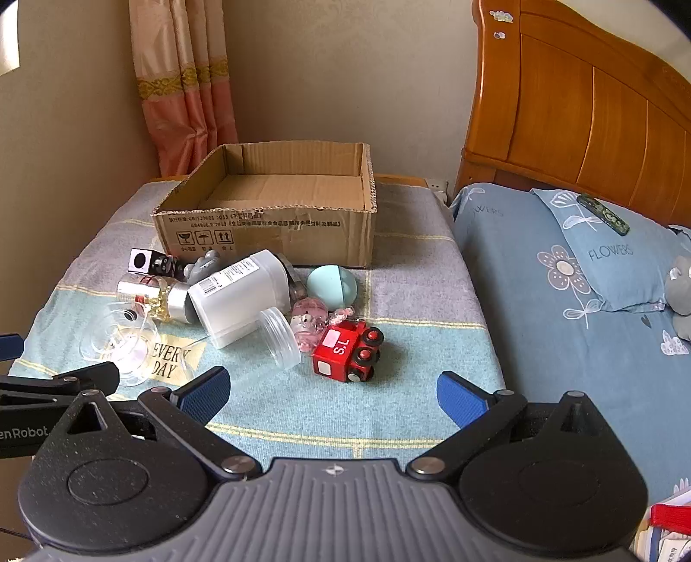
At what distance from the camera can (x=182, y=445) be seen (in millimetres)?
62

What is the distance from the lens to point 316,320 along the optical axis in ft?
0.927

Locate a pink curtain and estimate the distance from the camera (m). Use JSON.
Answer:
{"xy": [182, 87], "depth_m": 0.601}

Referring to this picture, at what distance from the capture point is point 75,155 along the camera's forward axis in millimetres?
496

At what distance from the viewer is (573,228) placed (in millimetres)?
591

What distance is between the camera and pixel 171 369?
27.0 centimetres

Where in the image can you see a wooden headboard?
[583,108]

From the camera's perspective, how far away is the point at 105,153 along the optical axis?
0.588 m

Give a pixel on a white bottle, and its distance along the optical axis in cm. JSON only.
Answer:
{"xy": [242, 294], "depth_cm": 26.5}

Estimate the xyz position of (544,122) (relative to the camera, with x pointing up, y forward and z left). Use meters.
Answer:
(0.476, 0.645, -0.576)

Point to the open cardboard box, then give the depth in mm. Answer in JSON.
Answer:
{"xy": [268, 234], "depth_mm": 336}

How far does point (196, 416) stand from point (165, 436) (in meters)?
0.032

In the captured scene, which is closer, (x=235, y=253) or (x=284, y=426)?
(x=284, y=426)

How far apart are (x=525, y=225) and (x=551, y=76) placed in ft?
1.518

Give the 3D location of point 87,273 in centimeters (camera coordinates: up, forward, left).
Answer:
(3.2, 35.0, 34.3)

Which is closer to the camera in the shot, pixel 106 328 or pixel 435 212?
pixel 106 328

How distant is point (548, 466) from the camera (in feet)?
0.156

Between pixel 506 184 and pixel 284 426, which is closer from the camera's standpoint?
pixel 284 426

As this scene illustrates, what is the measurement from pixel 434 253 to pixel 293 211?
193mm

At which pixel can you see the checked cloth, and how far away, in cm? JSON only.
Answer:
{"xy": [389, 411], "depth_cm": 25.2}

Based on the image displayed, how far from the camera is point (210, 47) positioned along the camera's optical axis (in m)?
0.608

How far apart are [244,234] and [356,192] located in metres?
0.222

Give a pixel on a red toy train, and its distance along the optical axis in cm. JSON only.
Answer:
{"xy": [348, 350], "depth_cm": 25.9}
